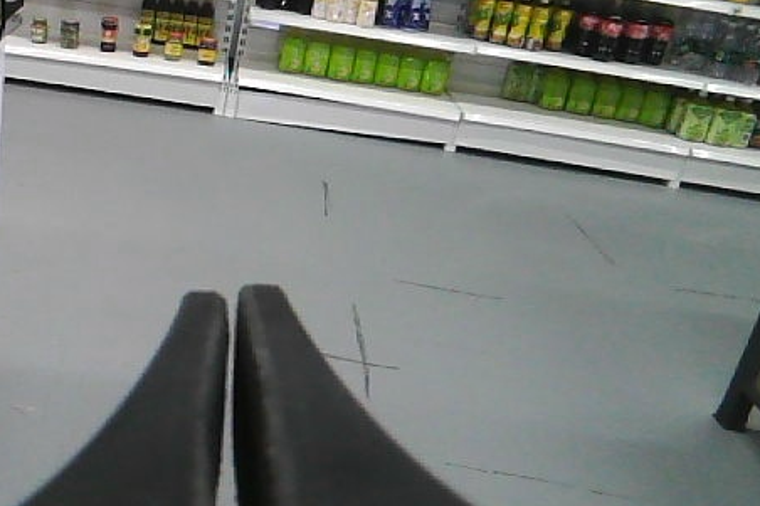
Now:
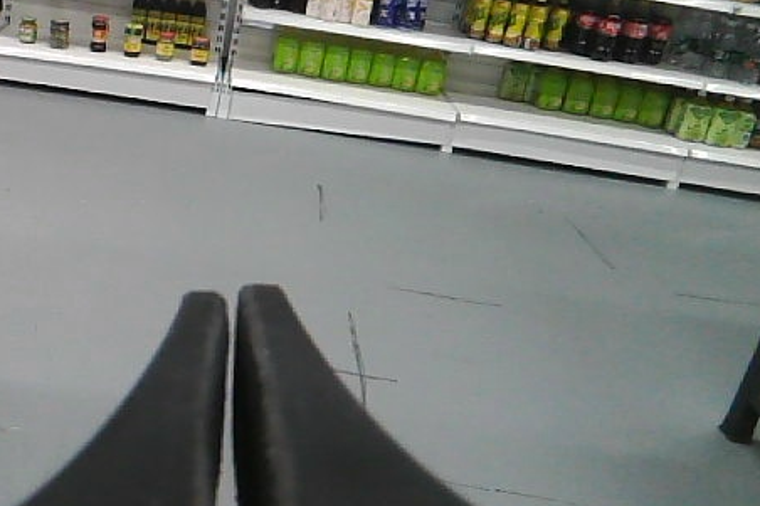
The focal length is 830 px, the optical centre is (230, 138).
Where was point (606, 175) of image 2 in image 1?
[608, 174]
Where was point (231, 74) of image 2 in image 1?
[238, 74]
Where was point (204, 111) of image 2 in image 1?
[212, 110]
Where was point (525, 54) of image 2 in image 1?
[527, 54]
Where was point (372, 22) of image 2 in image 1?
[377, 23]
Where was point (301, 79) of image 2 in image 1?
[308, 79]
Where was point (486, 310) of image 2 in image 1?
[487, 302]
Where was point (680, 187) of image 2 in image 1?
[681, 186]
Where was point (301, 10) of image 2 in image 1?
[307, 11]
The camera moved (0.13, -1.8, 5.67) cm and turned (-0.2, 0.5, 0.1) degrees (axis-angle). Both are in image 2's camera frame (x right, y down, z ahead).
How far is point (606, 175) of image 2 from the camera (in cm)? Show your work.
In image 1: (608, 174)
Lens distortion: small
Without the rotation = (608, 174) rotated by (0.2, -0.5, -0.1) degrees = (599, 170)
Disparity in x = 599 - 606 = -7 px, too small to triangulate
Depth ≈ 332.2 cm
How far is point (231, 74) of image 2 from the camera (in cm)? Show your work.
In image 1: (238, 74)
Lens distortion: small
Without the rotation = (238, 74) rotated by (0.2, -0.5, -0.1) degrees = (231, 71)
Disparity in y = 71 - 74 = -3 px, too small to triangulate
Depth ≈ 333.7 cm
